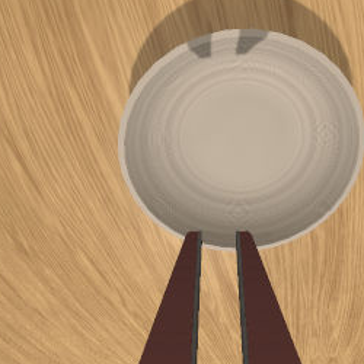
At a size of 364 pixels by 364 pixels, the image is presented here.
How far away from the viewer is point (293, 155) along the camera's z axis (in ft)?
0.501

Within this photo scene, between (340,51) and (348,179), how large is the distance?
0.213ft

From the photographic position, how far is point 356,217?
17.7 centimetres

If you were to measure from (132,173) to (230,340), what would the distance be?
22.3cm

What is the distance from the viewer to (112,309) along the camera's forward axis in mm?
260

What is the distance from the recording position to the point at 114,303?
253mm

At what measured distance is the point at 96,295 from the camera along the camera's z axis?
9.79 inches

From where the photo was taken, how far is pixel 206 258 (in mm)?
208

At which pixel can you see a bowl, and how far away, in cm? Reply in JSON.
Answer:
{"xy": [242, 139], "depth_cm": 15.1}

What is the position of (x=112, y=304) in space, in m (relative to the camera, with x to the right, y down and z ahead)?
(-0.066, 0.112, 0.255)

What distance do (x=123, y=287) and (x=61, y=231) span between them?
7.0 cm

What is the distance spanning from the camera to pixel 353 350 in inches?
11.46

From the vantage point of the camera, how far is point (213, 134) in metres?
0.151

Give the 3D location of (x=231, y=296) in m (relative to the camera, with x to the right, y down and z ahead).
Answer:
(0.040, 0.094, 0.231)
